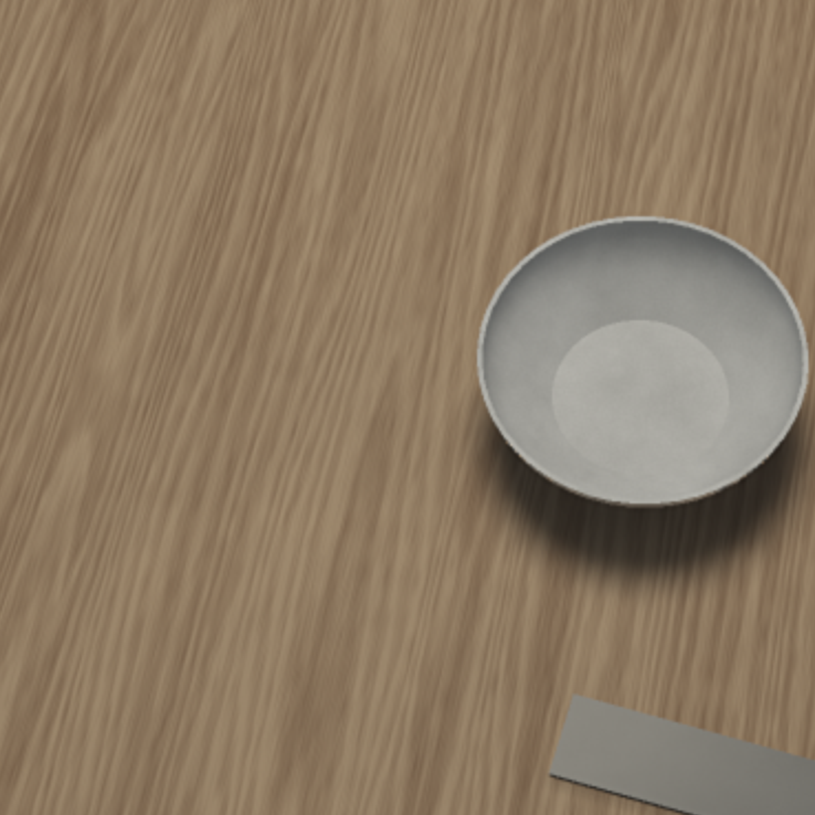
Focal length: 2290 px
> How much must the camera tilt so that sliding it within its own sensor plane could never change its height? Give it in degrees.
29
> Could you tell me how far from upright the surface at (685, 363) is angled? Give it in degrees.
90
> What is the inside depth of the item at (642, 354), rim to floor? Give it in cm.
3
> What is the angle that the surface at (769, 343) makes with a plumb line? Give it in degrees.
41
